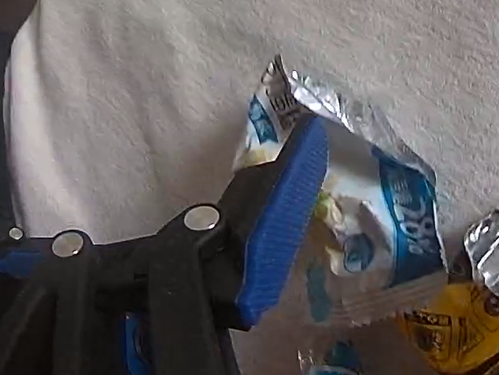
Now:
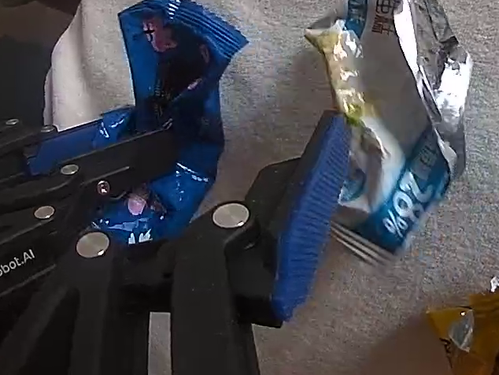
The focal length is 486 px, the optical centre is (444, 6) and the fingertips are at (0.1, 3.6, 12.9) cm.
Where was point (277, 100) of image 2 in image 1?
[205, 137]
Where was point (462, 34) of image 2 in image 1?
[377, 107]
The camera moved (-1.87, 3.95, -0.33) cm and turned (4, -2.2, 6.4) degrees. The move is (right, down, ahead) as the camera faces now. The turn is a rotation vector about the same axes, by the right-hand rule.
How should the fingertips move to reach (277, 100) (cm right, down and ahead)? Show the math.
Match in image 1: (205, 137)
Lens distortion: too large to triangulate
Estimated depth: about 17.9 cm
Right of the camera: about -6.5 cm
Down from the camera: about 3.7 cm
Offset = (right, down, depth) - fingertips = (-6.5, 3.7, 17.9) - (0.1, 3.6, 12.9) = (-6.6, 0.1, 5.0) cm
Between the fingers? no
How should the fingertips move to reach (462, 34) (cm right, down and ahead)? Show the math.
Match in image 1: (377, 107)
Lens distortion: small
Corrected for the turn = (377, 107) rotated by (-4, 2.2, -6.4) degrees = (409, 148)
Disparity in y = 148 - 34 = 114 px
Pixels from centre = 148 - 6 = 142 px
Depth = (focal length * move down - pixels from centre * move ahead) / disparity = (486 * 3.95 - 142 * (-0.33)) / 114 = (1919.7 - (-46.86)) / 114 = 1966.56 / 114 = 17.3 cm
Right of the camera = (x - centre x) * depth / focal length = (462 - 444) * 17.3 / 486 = 0.6 cm
Down from the camera = (y - centre y) * depth / focal length = (34 - 6) * 17.3 / 486 = 1.0 cm
Offset = (right, down, depth) - fingertips = (0.6, 1.0, 17.3) - (0.1, 3.6, 12.9) = (0.5, -2.6, 4.4) cm
Between the fingers? no
